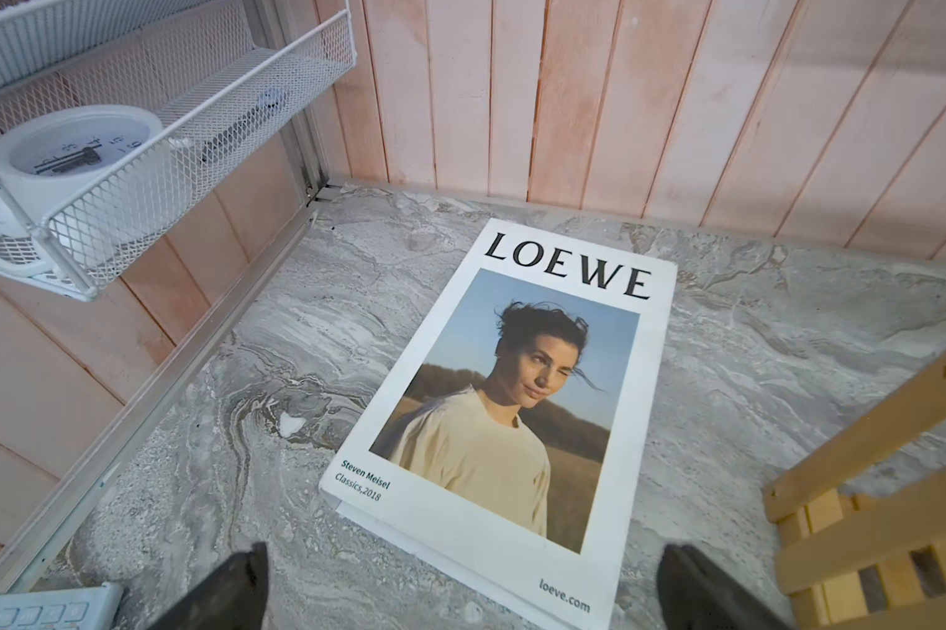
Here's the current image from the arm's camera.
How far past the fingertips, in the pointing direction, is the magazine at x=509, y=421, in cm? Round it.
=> 15 centimetres
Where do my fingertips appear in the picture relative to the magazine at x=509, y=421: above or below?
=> below
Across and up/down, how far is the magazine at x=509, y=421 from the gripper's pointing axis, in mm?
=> 29 millimetres to the right; 82 millimetres down
